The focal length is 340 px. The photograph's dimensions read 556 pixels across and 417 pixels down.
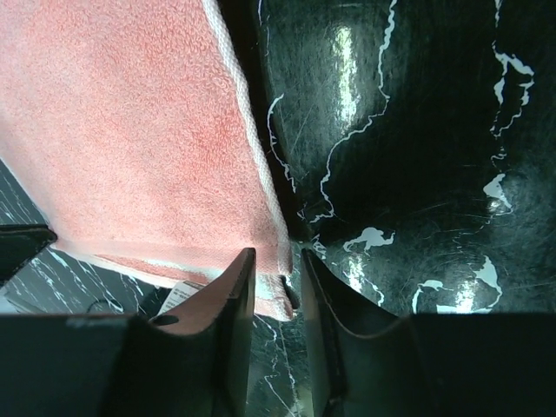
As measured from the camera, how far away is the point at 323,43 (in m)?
0.103

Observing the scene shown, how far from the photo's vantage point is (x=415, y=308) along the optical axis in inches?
5.68

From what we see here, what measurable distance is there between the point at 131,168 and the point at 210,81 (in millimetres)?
78

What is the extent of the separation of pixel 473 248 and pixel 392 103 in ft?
0.187

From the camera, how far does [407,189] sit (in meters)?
0.116

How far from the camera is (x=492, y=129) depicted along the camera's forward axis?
3.67 inches

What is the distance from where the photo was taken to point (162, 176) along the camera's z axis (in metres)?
0.165

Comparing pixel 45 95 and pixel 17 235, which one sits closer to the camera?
pixel 45 95

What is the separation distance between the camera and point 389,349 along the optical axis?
0.041 m

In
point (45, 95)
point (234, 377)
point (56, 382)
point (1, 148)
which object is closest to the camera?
point (56, 382)

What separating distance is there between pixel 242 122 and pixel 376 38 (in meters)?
0.054

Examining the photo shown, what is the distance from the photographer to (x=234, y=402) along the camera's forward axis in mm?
85

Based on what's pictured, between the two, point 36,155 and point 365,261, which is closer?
point 365,261

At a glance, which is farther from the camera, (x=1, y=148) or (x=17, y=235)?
(x=17, y=235)

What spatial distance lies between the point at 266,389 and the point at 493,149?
249 millimetres

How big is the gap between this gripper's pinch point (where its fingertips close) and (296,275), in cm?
2.7

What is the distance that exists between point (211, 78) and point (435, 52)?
0.073 meters

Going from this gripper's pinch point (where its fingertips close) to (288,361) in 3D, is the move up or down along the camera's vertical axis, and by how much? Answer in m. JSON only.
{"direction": "down", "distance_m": 0.080}

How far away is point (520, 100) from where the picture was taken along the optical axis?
0.086 metres

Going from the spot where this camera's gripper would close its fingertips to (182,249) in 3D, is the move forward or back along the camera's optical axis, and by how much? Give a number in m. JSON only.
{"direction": "forward", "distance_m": 0.044}

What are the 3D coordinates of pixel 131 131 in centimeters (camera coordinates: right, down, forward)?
(-6.9, -3.7, 15.7)

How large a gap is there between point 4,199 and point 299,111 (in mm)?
349

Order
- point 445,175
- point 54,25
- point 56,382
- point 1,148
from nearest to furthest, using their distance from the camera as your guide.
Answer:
point 56,382, point 445,175, point 54,25, point 1,148

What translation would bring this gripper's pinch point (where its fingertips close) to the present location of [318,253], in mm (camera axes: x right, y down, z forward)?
(18, -1, 5)

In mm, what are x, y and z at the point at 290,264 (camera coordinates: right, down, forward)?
(4, 24, 157)

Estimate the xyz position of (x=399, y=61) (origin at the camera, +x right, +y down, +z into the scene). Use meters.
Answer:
(0.033, -0.043, 0.095)

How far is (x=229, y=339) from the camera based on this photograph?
2.99 inches
